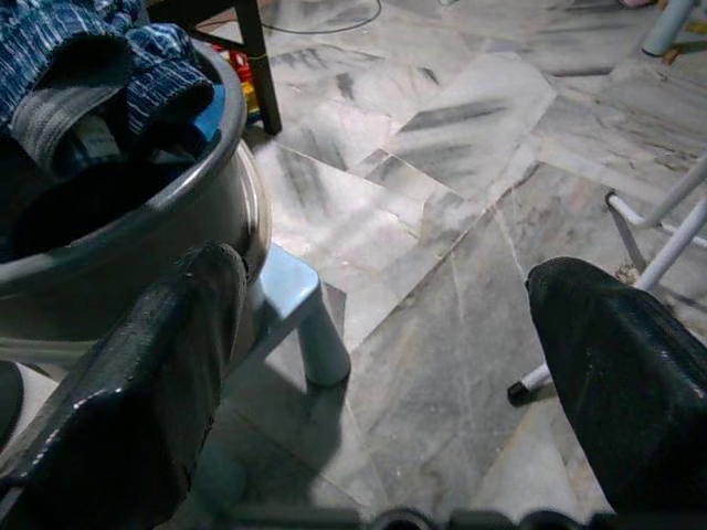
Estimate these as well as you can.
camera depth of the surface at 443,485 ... 28.0 inches
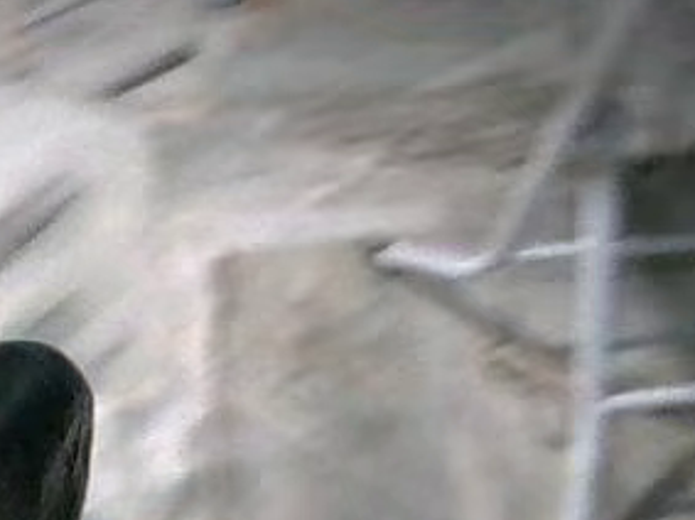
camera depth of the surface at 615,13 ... 27.7 inches
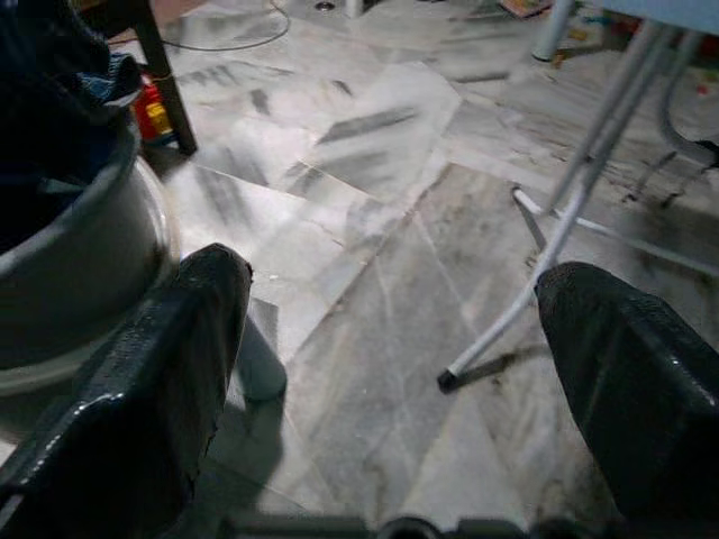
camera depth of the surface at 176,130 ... 47.3 inches
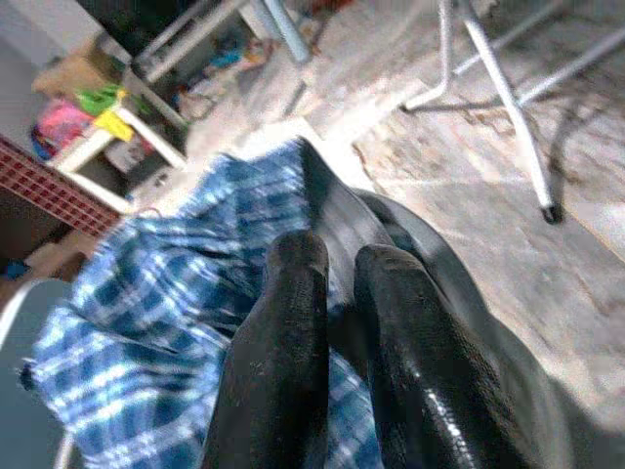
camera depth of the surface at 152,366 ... 7.0 inches
